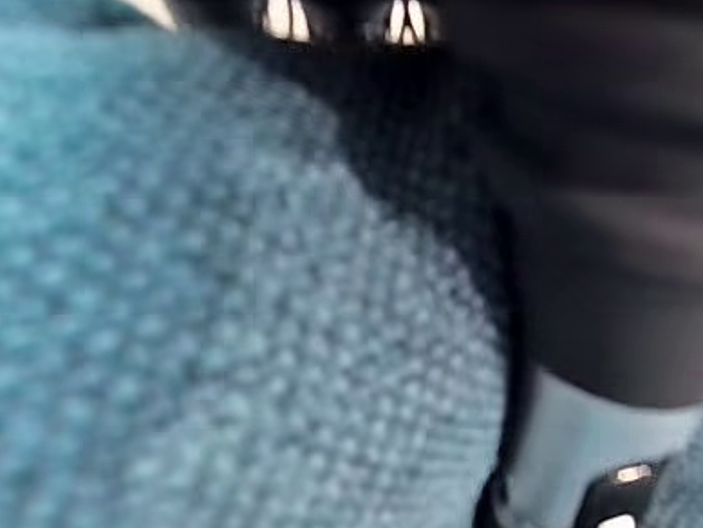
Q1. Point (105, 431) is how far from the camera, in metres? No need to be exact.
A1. About 0.05 metres.

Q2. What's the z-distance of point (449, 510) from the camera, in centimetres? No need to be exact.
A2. About 7 centimetres.

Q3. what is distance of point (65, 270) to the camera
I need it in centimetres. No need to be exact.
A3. About 5 centimetres.

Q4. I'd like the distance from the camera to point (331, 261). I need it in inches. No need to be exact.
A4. About 2 inches.

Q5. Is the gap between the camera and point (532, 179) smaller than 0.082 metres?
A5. Yep.

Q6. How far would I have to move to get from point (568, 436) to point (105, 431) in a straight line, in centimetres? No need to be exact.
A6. About 5 centimetres.

